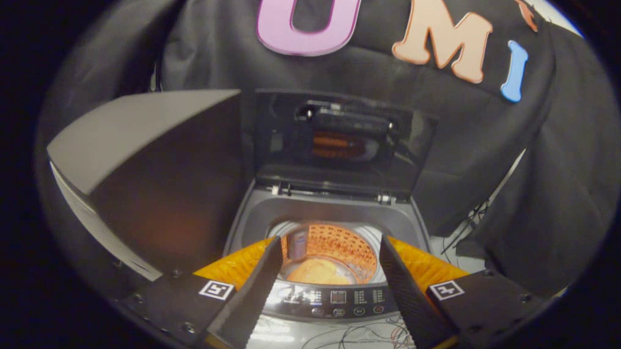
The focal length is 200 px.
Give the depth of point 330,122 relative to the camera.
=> Approx. 33.3 centimetres
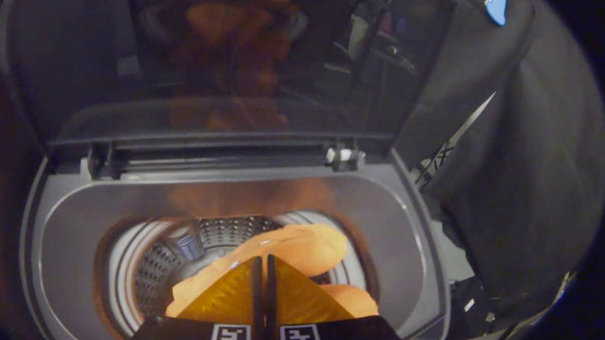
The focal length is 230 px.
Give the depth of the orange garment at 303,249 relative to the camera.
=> Approx. 15.8 centimetres
